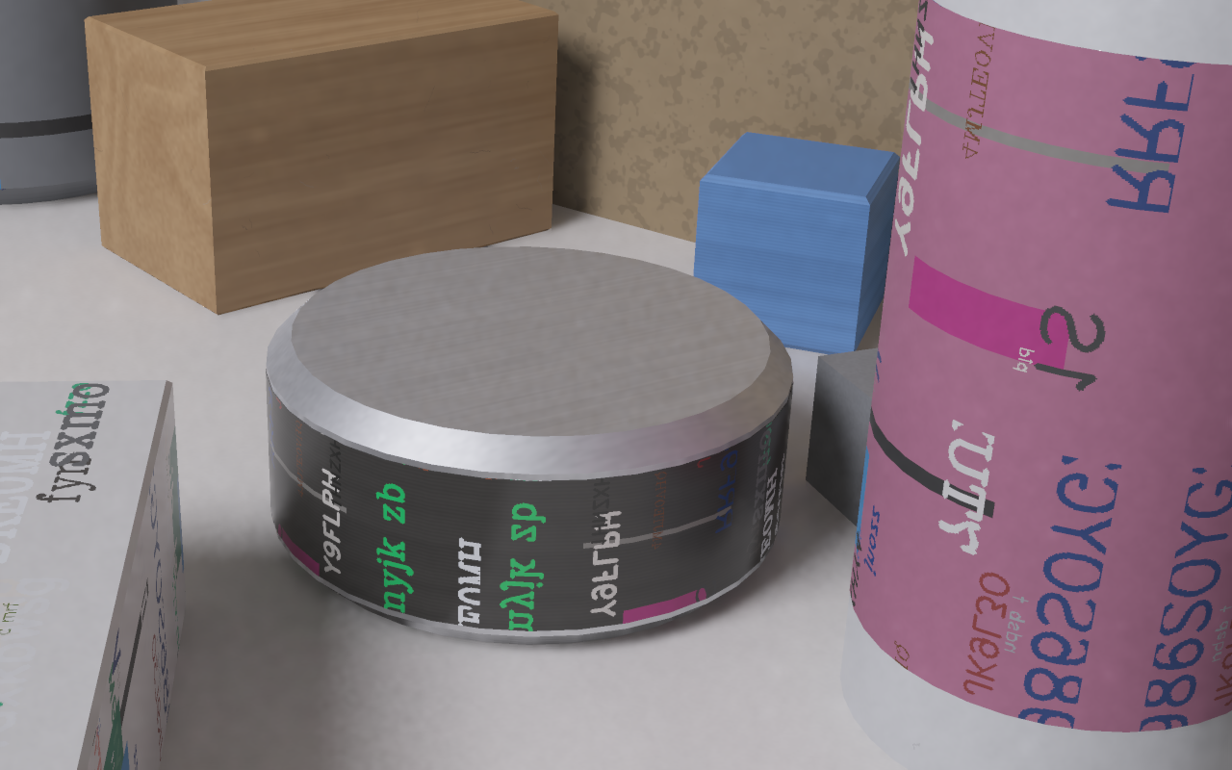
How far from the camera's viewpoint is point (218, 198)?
0.37 meters

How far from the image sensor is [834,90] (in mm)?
400

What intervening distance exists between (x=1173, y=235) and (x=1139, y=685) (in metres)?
0.06

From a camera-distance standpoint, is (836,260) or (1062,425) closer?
(1062,425)

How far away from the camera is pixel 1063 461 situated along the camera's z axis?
0.716ft

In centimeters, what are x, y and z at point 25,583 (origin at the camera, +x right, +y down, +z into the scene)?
(-6.8, 2.3, 20.8)

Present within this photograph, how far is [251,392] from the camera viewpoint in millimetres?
347

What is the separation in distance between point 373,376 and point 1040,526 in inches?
4.08

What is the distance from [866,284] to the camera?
14.74 inches

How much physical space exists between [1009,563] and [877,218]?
0.514ft

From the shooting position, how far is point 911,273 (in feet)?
0.75

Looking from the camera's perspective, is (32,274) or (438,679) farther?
(32,274)

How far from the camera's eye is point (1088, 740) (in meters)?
0.23

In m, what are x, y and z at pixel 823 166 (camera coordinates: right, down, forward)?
(0.043, -0.046, 0.378)

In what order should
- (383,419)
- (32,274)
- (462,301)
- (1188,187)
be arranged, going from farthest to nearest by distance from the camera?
(32,274), (462,301), (383,419), (1188,187)

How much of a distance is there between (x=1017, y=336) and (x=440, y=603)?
0.10 metres

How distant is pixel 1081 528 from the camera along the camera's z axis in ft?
0.72
